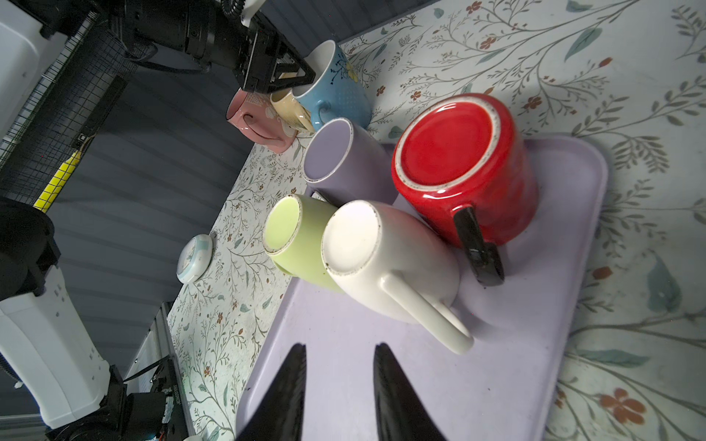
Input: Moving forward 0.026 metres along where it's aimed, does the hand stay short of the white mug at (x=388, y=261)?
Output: yes
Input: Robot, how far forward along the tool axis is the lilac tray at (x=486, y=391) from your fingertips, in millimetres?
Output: 38 millimetres.
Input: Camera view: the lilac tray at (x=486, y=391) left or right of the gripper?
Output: The answer is right.
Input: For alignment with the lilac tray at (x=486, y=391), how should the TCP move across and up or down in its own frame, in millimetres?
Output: It's 103 millimetres to the right and 91 millimetres down in the gripper's frame.
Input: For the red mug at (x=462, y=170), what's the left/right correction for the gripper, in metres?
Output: Just about 0.077 metres to the right.
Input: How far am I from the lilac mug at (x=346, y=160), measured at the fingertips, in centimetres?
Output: It's 17.0 centimetres.
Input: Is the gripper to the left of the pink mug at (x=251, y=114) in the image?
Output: no
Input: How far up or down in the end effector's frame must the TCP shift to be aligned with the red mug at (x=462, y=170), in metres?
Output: The TCP, moving up or down in the tool frame to center on the red mug at (x=462, y=170), needs to go 0.042 metres up.
